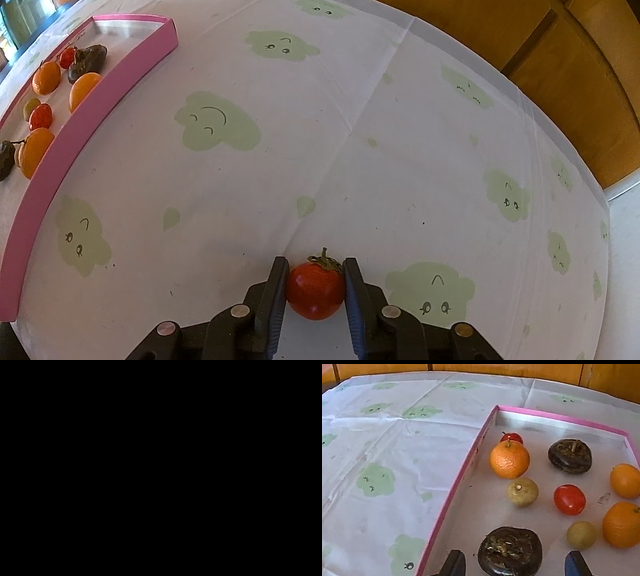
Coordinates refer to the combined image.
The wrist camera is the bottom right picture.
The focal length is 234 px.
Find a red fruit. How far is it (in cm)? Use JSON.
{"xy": [569, 499], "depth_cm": 20.0}
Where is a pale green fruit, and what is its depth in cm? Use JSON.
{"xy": [581, 535], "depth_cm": 17.8}
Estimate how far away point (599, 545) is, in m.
0.194
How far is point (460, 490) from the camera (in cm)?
20.2
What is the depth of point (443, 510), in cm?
17.0
